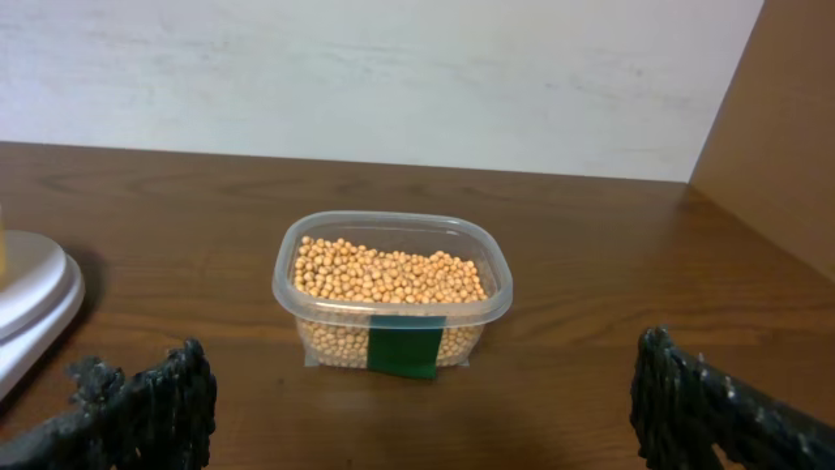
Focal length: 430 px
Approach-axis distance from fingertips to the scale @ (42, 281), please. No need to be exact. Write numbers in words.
One hundred seventy-six millimetres.
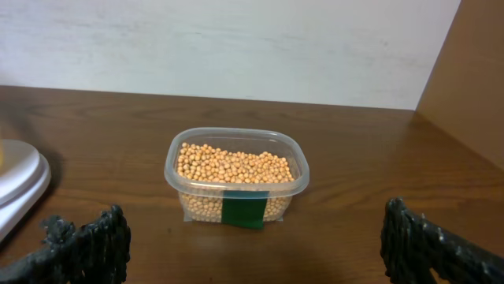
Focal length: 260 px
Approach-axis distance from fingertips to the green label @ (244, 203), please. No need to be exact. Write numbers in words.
One hundred forty-six millimetres.
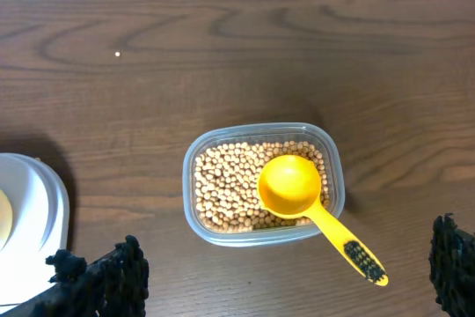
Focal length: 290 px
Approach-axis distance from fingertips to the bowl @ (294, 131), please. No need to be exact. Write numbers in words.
Two hundred eighteen millimetres.
